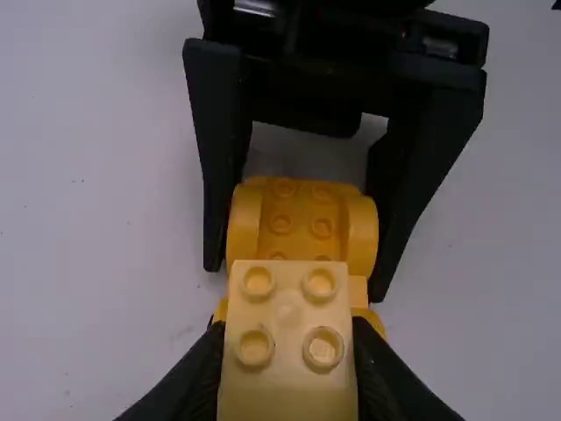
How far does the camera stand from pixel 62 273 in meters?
0.139

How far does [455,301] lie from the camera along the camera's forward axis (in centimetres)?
15.0

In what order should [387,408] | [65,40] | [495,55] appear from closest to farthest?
[387,408]
[65,40]
[495,55]

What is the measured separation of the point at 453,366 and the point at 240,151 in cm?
11.9

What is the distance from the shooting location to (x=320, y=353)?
0.269ft

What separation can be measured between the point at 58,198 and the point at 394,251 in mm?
150

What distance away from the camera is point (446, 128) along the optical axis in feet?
0.360

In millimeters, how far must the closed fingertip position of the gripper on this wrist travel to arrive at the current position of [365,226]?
51

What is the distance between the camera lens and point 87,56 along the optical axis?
0.673 ft

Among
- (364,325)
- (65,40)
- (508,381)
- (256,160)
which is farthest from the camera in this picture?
(65,40)

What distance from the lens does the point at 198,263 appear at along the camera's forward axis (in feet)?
0.483

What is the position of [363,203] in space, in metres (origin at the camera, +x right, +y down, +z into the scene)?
(0.029, -0.004, 0.131)

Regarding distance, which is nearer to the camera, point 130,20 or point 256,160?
point 256,160

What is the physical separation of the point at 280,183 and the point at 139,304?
2.94 inches

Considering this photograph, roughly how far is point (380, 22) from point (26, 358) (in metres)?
0.167

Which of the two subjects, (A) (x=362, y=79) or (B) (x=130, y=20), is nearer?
(A) (x=362, y=79)

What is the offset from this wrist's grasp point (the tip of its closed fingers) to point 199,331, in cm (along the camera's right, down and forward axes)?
(-3.5, 1.1, 3.9)

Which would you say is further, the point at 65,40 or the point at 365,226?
the point at 65,40

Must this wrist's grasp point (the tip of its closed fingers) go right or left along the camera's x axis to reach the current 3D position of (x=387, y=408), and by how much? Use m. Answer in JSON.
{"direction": "right", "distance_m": 0.017}

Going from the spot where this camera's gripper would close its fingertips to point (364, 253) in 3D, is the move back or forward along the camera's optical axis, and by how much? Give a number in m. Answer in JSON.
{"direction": "forward", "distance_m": 0.030}

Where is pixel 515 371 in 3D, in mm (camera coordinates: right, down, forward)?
(92, 64, 137)

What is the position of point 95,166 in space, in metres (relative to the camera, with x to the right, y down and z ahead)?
(-0.095, -0.023, 0.167)

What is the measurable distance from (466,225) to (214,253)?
0.124 m

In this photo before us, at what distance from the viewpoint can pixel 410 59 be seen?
10.8 centimetres

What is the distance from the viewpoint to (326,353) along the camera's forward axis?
8.2 cm

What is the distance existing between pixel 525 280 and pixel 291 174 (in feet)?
0.400

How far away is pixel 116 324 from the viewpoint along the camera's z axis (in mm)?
132
